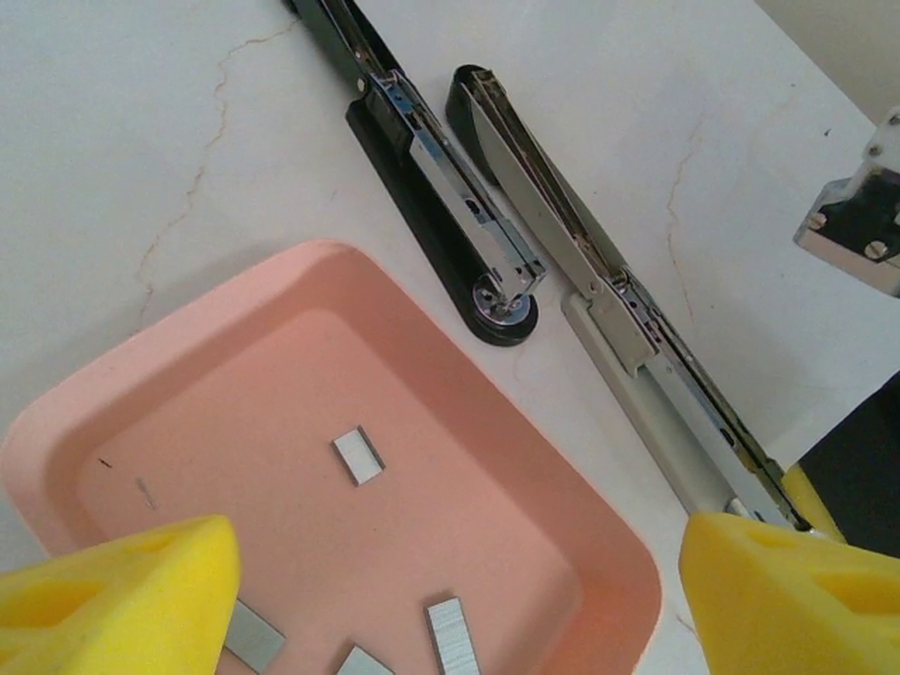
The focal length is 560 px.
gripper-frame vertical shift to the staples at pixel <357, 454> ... down 6.3 centimeters
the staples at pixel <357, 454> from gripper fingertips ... 12.8 centimeters
